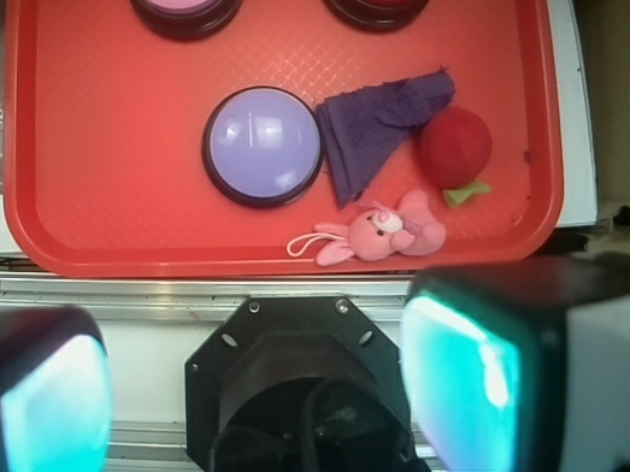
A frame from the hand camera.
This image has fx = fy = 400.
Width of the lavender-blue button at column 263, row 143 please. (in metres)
Around 0.080 meters, I'd say.
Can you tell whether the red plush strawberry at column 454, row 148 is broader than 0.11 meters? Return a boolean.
false
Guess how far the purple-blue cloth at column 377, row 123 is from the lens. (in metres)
Looks like 0.281 meters.
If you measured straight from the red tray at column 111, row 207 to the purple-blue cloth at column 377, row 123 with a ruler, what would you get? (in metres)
Around 0.203 meters.
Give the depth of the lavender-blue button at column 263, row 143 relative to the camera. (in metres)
Roughly 0.264 meters.
